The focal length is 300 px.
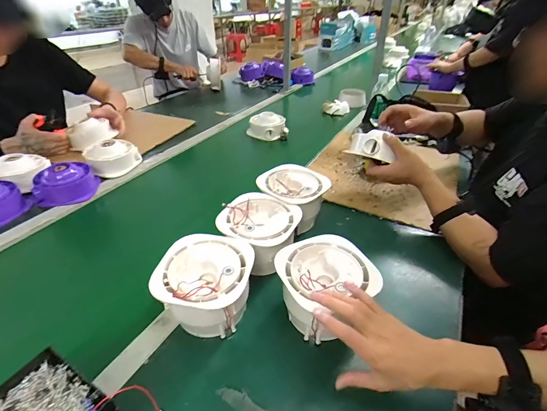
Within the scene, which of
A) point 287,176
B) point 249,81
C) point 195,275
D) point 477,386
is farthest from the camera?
point 249,81

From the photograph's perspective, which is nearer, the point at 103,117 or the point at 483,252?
the point at 483,252

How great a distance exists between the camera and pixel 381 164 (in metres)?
0.689

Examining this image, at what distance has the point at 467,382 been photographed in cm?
32.8

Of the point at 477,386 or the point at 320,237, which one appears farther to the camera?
the point at 320,237

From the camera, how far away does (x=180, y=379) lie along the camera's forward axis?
0.421 m

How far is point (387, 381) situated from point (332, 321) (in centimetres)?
9.5

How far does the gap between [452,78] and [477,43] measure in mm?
311

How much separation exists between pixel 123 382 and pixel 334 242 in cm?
36.5

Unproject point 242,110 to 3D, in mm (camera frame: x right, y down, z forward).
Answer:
(-142, -428, 1367)

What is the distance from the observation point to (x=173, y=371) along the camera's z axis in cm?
42.9

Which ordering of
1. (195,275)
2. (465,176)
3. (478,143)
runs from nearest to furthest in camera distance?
(195,275)
(465,176)
(478,143)

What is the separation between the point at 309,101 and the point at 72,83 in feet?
4.113

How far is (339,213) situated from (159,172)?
700 millimetres

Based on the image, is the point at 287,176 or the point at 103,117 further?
the point at 103,117

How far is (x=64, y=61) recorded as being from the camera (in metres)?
1.171

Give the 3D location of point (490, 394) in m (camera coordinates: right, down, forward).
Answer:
(0.233, 0.203, 0.325)

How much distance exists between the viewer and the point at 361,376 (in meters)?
0.369

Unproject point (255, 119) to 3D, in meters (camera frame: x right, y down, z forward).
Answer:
(-0.067, -0.322, 1.133)

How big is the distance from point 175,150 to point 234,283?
2.410 feet

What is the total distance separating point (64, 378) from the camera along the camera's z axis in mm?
359

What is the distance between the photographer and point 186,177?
1.129 m

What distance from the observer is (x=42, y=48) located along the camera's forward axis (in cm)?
110.9
